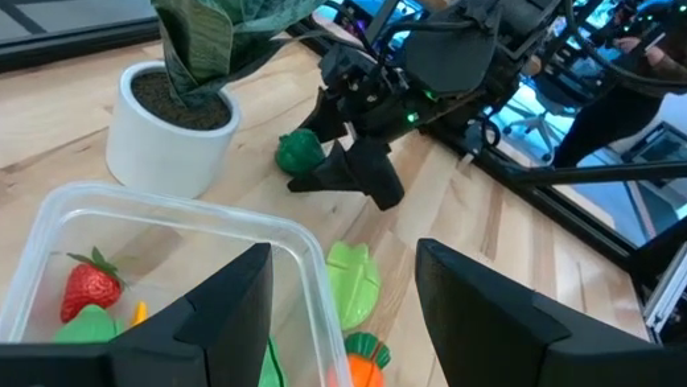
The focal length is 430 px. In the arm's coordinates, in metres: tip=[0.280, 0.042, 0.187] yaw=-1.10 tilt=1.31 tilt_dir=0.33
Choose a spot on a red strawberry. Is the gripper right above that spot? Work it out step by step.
Red strawberry: at (94, 284)
Spot straight below the gripper: below the image
Error right in the image ≈ -0.063 m
Error up in the image ≈ 0.083 m
Image right, in the arm's axes = (cos(yaw), sin(yaw)) = (cos(-1.10), sin(-1.10)) = (0.454, -0.891)
Image up, in the arm's axes = (-sin(yaw), cos(yaw)) = (0.891, 0.454)
Move = error right × image right + error up × image up = -0.063 × (0.454, -0.891) + 0.083 × (0.891, 0.454) = (0.045, 0.094) m
Target = tip + move = (0.280, 0.042) + (0.045, 0.094) = (0.325, 0.136) m
Distance to move = √(0.045² + 0.094²) = 0.104 m
Lined up (within 0.02 m)? 0.104 ≥ 0.02, so no
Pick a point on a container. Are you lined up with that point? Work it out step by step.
Container: at (171, 239)
Spot straight below the gripper: below the image
Error right in the image ≈ -0.032 m
Error up in the image ≈ 0.122 m
Image right, in the arm's axes = (cos(yaw), sin(yaw)) = (cos(-1.10), sin(-1.10)) = (0.454, -0.891)
Image up, in the arm's axes = (-sin(yaw), cos(yaw)) = (0.891, 0.454)
Move = error right × image right + error up × image up = -0.032 × (0.454, -0.891) + 0.122 × (0.891, 0.454) = (0.094, 0.084) m
Target = tip + move = (0.280, 0.042) + (0.094, 0.084) = (0.374, 0.126) m
Distance to move = √(0.094² + 0.084²) = 0.126 m
Lined up (within 0.02 m)? 0.126 ≥ 0.02, so no
